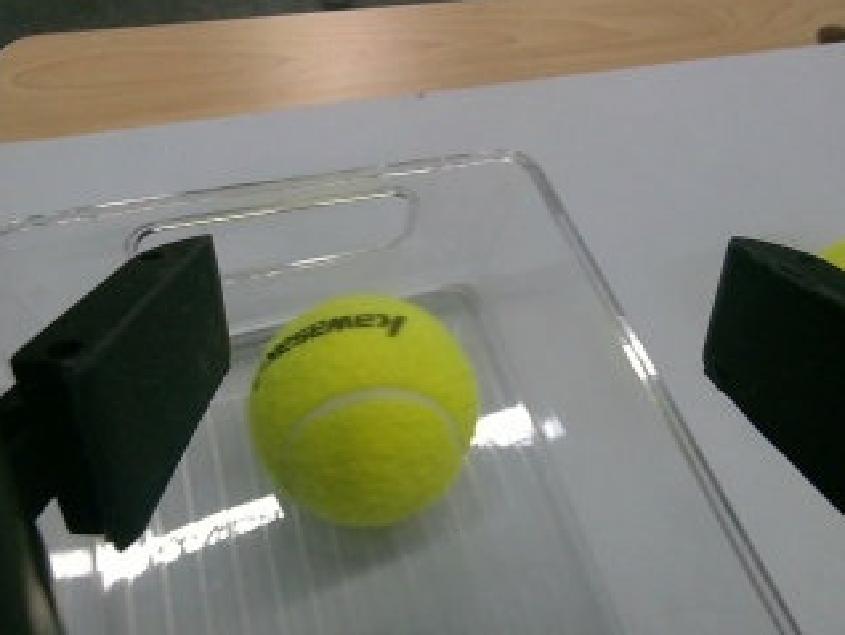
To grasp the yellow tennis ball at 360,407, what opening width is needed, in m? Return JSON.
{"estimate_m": 0.062}
